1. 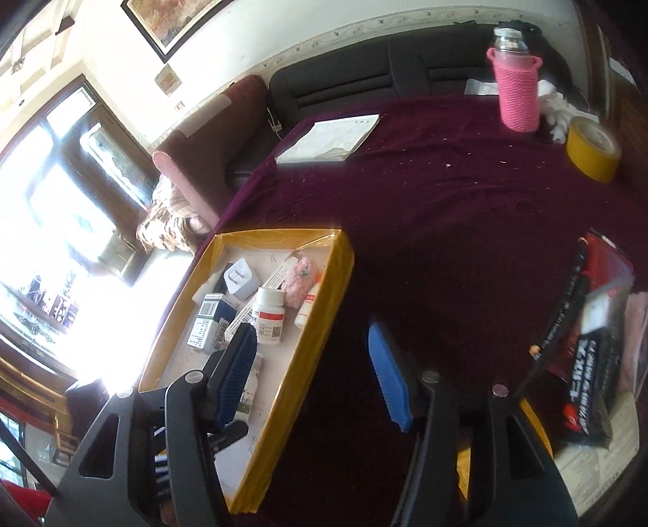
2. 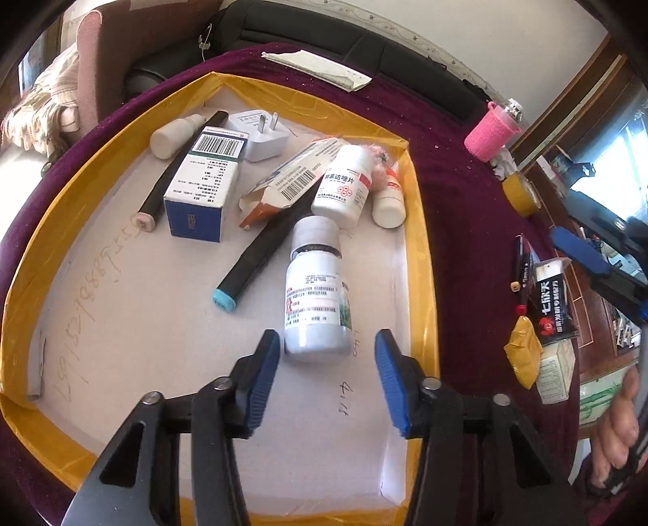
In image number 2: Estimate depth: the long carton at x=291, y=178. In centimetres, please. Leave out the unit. 15.5
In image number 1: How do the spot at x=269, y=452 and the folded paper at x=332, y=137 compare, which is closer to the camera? spot at x=269, y=452
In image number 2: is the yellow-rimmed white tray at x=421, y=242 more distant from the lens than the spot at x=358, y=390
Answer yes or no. Yes.
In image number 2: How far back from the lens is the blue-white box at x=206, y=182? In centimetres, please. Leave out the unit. 12.0
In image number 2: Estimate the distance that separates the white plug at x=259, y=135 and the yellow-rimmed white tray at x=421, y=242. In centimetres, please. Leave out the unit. 14.7
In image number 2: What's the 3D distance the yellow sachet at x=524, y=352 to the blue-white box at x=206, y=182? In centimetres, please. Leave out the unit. 30.2
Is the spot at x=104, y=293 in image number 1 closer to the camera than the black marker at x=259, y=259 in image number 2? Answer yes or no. No.
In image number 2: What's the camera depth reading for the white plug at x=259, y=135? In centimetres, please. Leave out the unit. 16.8
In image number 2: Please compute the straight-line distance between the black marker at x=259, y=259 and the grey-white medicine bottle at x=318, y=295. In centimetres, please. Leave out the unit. 4.3
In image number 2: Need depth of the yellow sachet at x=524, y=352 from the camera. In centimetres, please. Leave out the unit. 18.0
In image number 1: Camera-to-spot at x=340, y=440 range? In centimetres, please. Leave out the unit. 17.7
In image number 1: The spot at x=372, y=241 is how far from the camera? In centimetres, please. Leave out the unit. 28.8
